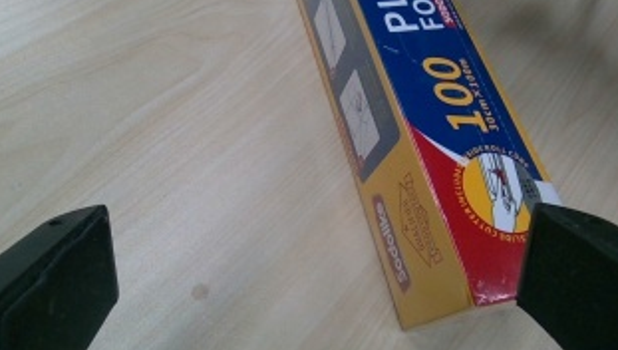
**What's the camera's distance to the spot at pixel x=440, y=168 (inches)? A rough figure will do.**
6 inches.

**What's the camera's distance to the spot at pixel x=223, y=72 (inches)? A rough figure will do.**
9 inches.

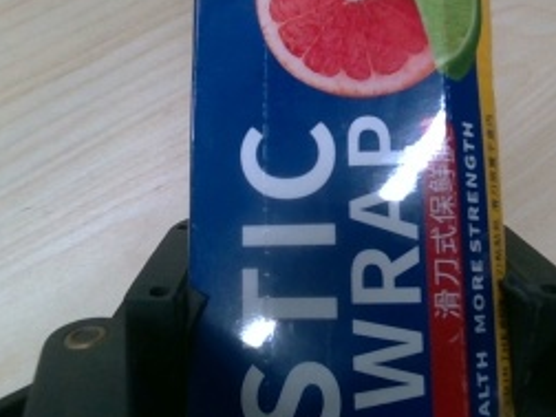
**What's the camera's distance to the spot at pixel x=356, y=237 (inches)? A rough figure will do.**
3 inches.

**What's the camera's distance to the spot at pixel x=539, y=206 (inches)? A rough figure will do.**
7 inches.

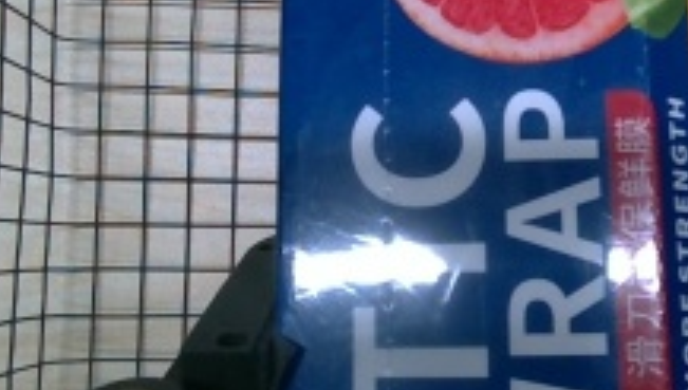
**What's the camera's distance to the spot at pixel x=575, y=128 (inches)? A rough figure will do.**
3 inches.

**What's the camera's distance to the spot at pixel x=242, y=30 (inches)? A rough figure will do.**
8 inches.

